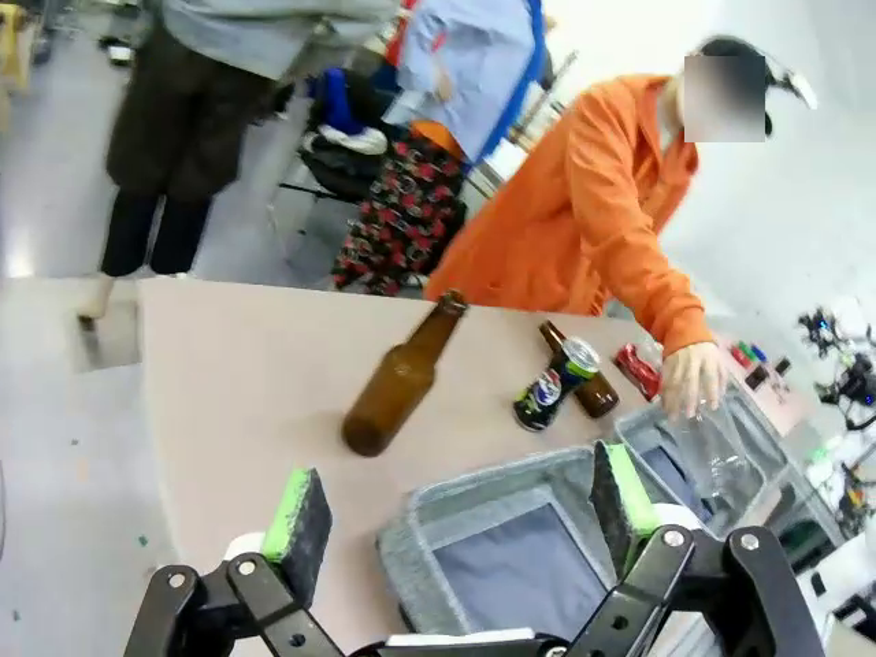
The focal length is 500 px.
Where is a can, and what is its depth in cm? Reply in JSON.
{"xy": [572, 366], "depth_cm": 59.6}
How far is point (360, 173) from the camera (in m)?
2.052
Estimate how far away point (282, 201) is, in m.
2.511
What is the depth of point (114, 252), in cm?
120.6
